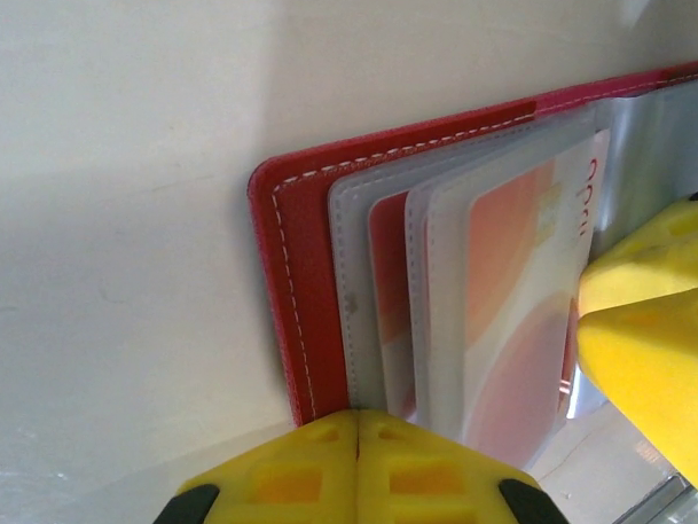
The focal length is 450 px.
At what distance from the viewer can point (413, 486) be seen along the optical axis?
2.81 inches

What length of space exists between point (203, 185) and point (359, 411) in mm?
52

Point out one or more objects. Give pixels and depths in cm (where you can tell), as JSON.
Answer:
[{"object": "dark red cover", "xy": [288, 280], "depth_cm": 7.3}, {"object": "raised sleeve", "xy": [511, 280]}]

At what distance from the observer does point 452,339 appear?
78mm

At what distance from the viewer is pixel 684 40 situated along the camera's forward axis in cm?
10.9

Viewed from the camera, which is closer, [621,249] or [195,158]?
[195,158]

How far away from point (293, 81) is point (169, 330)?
0.136ft

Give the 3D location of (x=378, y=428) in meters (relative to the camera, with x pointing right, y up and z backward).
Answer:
(0.005, -0.030, -0.081)

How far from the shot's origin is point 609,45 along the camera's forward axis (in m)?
0.096

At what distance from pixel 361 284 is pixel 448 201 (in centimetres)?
2.1

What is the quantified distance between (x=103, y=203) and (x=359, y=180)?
3.6cm

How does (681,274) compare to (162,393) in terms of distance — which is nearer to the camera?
(162,393)

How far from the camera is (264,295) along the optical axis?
0.075m

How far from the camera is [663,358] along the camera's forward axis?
78mm

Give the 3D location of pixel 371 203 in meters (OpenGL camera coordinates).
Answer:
(0.004, 0.009, -0.070)

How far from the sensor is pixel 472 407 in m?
0.092

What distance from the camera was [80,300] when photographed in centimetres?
6.1

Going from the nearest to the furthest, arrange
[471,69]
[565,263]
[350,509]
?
[350,509], [471,69], [565,263]
